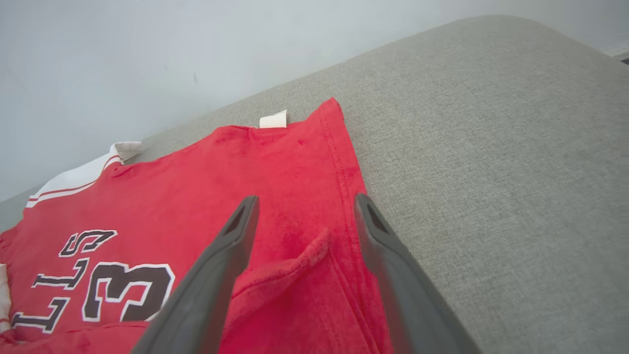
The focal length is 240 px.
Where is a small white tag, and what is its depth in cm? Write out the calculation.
Location: (273, 121)
Endpoints: (259, 119), (286, 118)
Span in pixels = sqrt((286 - 259)^2 + (119 - 118)^2) = 27 px
Actual span: about 2.9 cm
Depth = focal length * actual span / span in pixels = 240 * 2.9 / 27 = 25.8 cm
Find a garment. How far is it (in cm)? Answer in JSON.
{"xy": [116, 235], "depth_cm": 21.1}
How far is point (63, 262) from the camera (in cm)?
21.2
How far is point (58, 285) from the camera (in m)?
0.195
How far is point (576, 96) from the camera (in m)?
0.176
